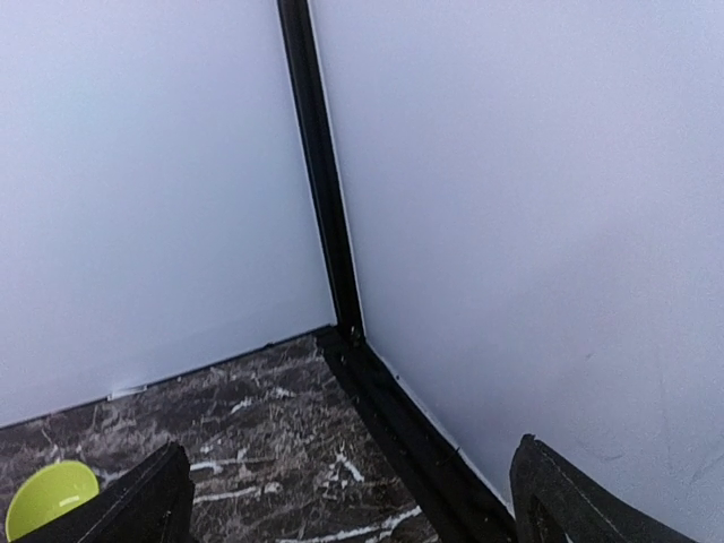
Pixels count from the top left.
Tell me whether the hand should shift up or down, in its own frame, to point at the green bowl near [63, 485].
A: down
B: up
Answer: A
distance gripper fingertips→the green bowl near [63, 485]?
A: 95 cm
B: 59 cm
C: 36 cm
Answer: C
